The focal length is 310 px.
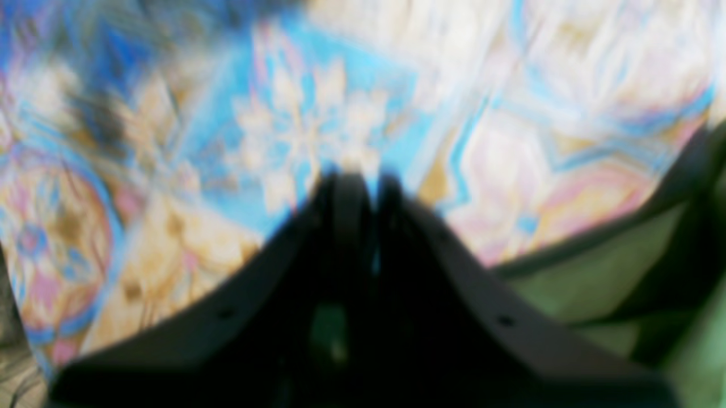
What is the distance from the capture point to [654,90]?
0.361 ft

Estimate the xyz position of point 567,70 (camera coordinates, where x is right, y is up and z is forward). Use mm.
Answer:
(75, 49, 113)

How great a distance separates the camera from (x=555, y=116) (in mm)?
114

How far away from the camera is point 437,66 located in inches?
4.60

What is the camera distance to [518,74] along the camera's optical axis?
0.375 feet

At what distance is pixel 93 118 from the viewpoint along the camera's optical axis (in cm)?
13.1

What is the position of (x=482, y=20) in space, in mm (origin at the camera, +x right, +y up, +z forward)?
(45, 68, 115)

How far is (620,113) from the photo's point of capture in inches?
4.39

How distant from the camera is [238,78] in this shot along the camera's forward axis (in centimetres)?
12.4

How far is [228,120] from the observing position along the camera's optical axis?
125mm

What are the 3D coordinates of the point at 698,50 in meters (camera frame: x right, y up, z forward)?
(0.120, 0.055, 0.108)

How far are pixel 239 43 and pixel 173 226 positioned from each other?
79 mm

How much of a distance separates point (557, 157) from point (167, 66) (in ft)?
0.516

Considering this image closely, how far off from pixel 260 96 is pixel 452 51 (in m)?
0.076

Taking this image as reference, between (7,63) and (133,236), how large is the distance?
9.6 cm

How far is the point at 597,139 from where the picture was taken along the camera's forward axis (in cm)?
11.3

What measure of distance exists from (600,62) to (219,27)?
0.477 ft
